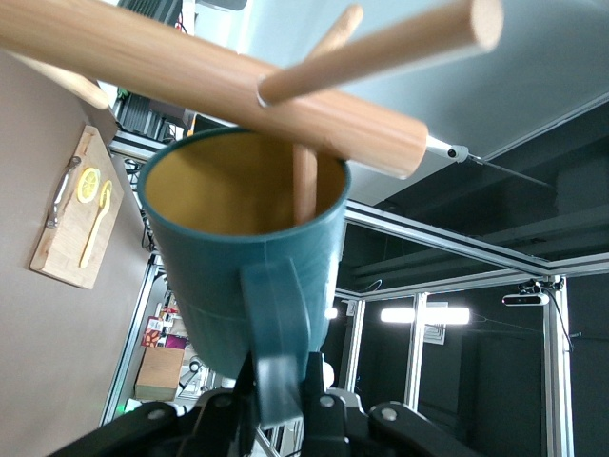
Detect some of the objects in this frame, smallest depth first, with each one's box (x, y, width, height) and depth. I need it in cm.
- wooden mug tree: [0, 0, 503, 177]; 11.9 cm
- wooden cutting board: [30, 126, 94, 163]; 56.2 cm
- yellow lemon slice: [77, 168, 24, 35]; 59.9 cm
- yellow spoon: [79, 180, 33, 88]; 72.0 cm
- white camera: [502, 293, 47, 14]; 96.2 cm

